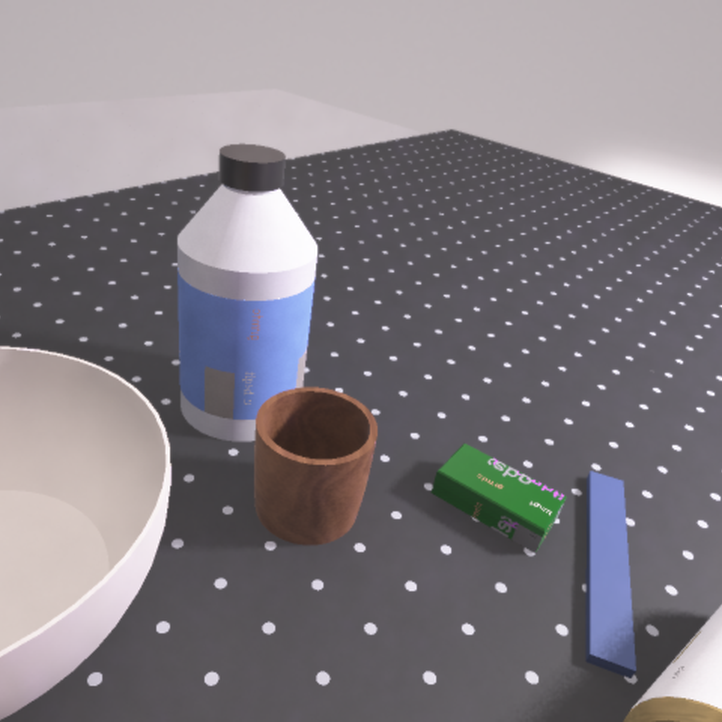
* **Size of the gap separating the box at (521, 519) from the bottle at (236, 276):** 9 centimeters
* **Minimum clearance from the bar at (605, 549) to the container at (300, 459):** 11 centimeters
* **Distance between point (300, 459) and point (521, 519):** 11 centimeters
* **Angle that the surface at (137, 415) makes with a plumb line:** 5 degrees
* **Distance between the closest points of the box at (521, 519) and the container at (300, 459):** 4 centimeters
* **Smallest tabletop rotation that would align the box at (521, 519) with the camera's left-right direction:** 35 degrees
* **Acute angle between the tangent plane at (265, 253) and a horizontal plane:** 53 degrees
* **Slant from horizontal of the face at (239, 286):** 90 degrees
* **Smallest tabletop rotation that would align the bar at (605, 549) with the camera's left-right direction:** 72 degrees
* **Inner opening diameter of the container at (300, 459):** 5 centimeters
